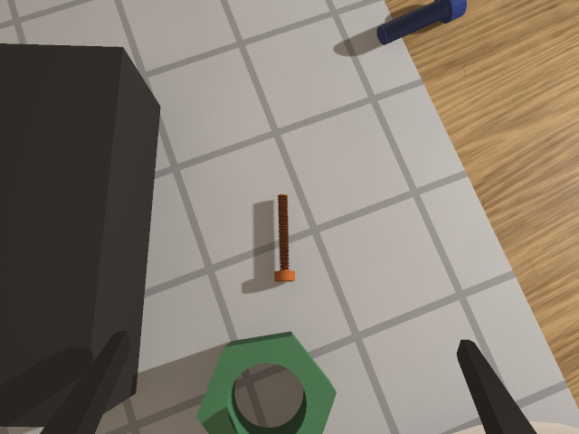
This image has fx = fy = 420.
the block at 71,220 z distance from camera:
12 centimetres.
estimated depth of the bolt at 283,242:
16 centimetres.
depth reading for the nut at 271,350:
13 centimetres.
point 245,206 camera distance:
16 centimetres.
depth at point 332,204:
17 centimetres.
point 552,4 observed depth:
18 centimetres.
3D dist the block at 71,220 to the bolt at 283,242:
7 centimetres.
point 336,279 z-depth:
16 centimetres.
